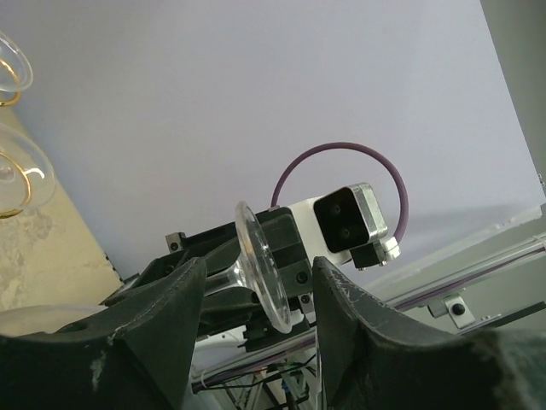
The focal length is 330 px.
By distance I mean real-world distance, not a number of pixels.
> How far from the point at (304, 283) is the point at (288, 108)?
~21.4in
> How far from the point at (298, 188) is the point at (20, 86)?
~21.4in
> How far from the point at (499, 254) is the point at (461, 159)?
~8.2in
